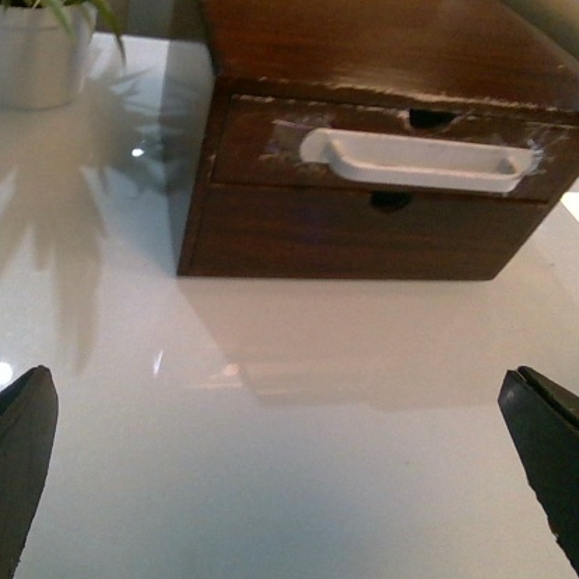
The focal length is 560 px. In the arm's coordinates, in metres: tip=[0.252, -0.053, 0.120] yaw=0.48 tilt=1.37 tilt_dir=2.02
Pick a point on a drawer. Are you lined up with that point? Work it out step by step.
Drawer: at (293, 233)
Spot straight below the gripper: below the image
Gap right in the image ≈ 0.095 m
Gap up in the image ≈ 0.324 m
Image right, in the arm's axes = (cos(yaw), sin(yaw)) = (cos(0.48), sin(0.48)) = (0.887, 0.462)
Image up, in the arm's axes = (-sin(yaw), cos(yaw)) = (-0.462, 0.887)
Move = gap right · image right + gap up · image up = 0.095 · (0.887, 0.462) + 0.324 · (-0.462, 0.887) = (-0.065, 0.331) m
Goal = tip + move = (0.252, -0.053) + (-0.065, 0.331) = (0.187, 0.278) m
Distance to move = √((-0.065)² + 0.331²) = 0.337 m
Lined up (within 0.02 m)? 0.337 ≥ 0.02, so no
